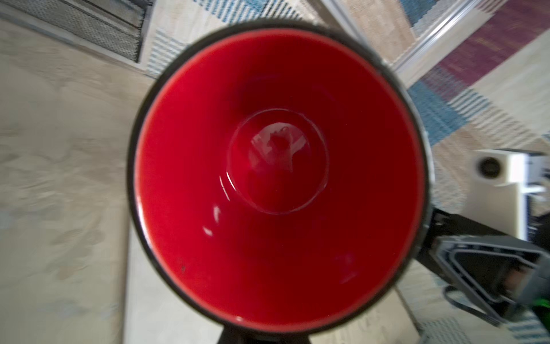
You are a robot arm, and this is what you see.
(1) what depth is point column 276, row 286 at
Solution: 82 mm
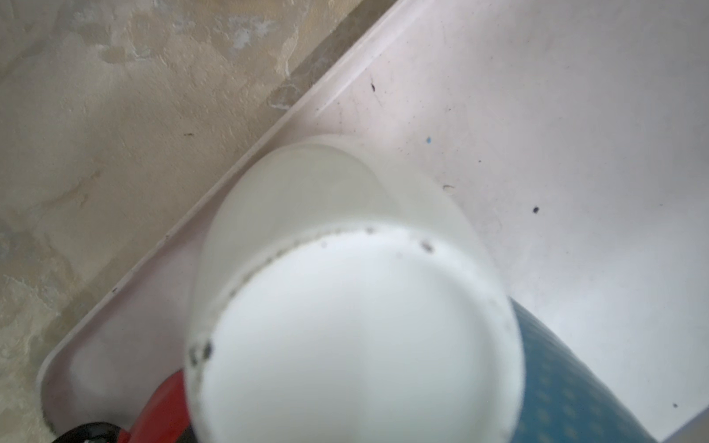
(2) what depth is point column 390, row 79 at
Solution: 124 mm
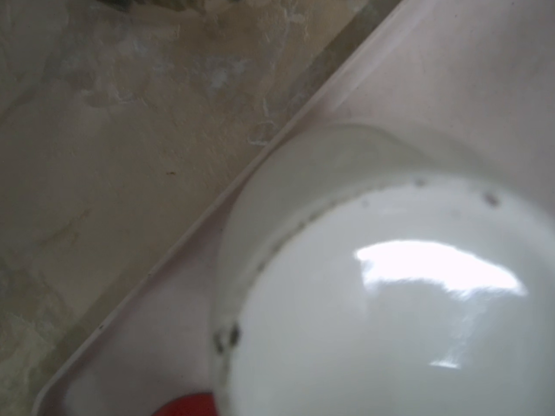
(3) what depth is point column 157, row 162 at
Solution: 137 mm
